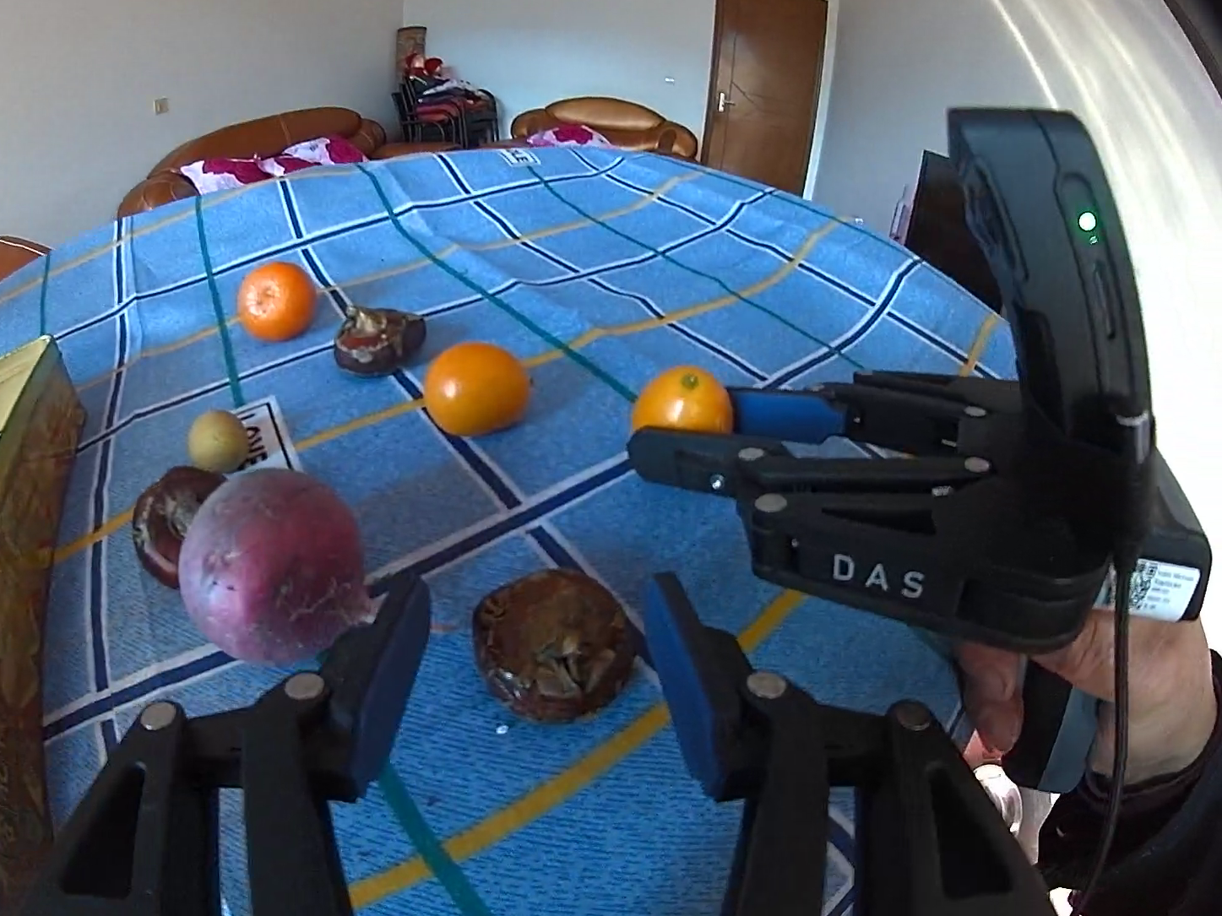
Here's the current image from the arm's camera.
To grasp the orange at column 478, row 387, the gripper must open about four centimetres.
Comparing the brown wrinkled fruit at column 553, row 646 with the orange at column 478, row 387, the nearer to the camera is the brown wrinkled fruit.
